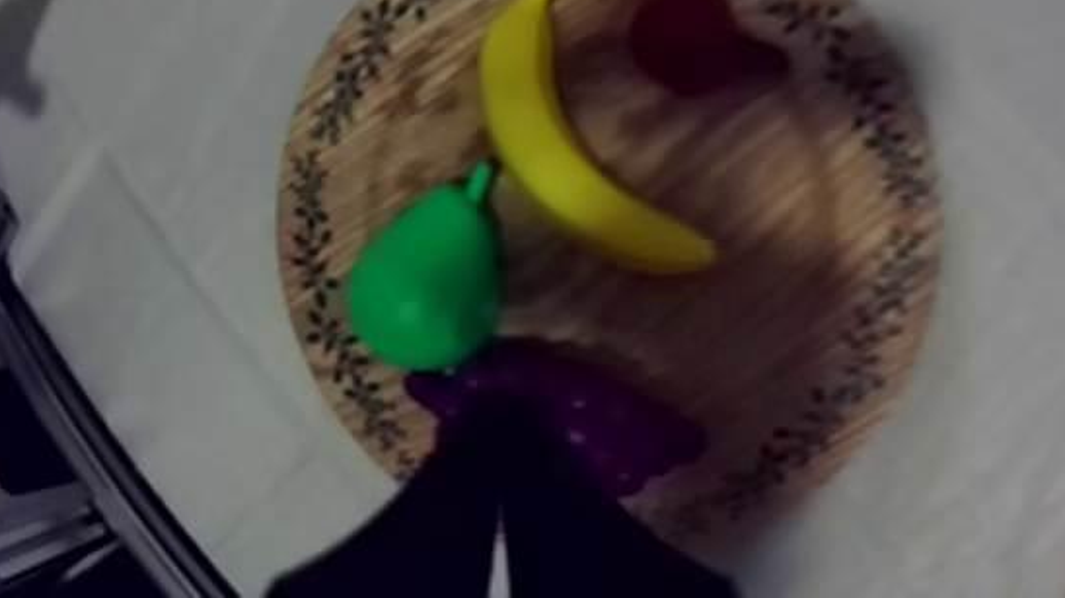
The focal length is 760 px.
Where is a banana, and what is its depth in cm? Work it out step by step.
Pixel: (600, 215)
Opposite edges: (502, 12), (646, 271)
Size in the image = sqrt((646 - 502)^2 + (271 - 12)^2) = 296 px
True size: about 12.9 cm
Depth = focal length * true size / size in the image = 760 * 12.9 / 296 = 33.1 cm
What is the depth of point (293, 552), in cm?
37.7
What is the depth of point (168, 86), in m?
0.398
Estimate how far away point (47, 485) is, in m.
0.421
